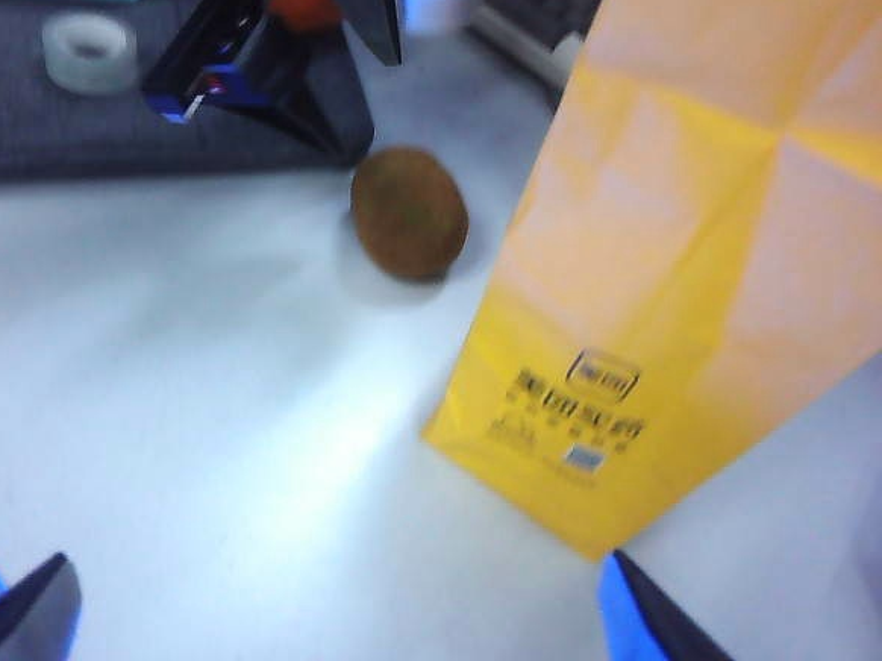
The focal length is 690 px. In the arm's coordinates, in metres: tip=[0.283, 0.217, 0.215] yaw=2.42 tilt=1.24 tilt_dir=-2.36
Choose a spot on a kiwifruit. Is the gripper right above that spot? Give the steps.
Kiwifruit: pixel (408, 213)
Going straight down, the gripper lands: below the image
Gap right in the image: about 0.034 m
Gap up in the image: about 0.215 m
Image right, in the arm's axes = (cos(yaw), sin(yaw)) = (cos(2.42), sin(2.42)) = (-0.751, 0.661)
Image up, in the arm's axes = (-sin(yaw), cos(yaw)) = (-0.661, -0.751)
Move = gap right * image right + gap up * image up = 0.034 * (-0.751, 0.661) + 0.215 * (-0.661, -0.751) = (-0.168, -0.139) m
Target = tip + move = (0.283, 0.217) + (-0.168, -0.139) = (0.115, 0.078) m
Distance to move = sqrt((-0.168)^2 + (-0.139)^2) = 0.218 m
Lined up (within 0.02 m)? 0.218 >= 0.02, so no
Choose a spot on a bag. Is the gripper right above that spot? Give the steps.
Bag: pixel (699, 235)
Going straight down, the gripper lands: below the image
Gap right in the image: about 0.083 m
Gap up in the image: about 0.089 m
Image right, in the arm's axes = (cos(yaw), sin(yaw)) = (cos(2.42), sin(2.42)) = (-0.751, 0.661)
Image up, in the arm's axes = (-sin(yaw), cos(yaw)) = (-0.661, -0.751)
Move = gap right * image right + gap up * image up = 0.083 * (-0.751, 0.661) + 0.089 * (-0.661, -0.751) = (-0.121, -0.012) m
Target = tip + move = (0.283, 0.217) + (-0.121, -0.012) = (0.162, 0.205) m
Distance to move = sqrt((-0.121)^2 + (-0.012)^2) = 0.122 m
Lined up (within 0.02 m)? 0.122 >= 0.02, so no
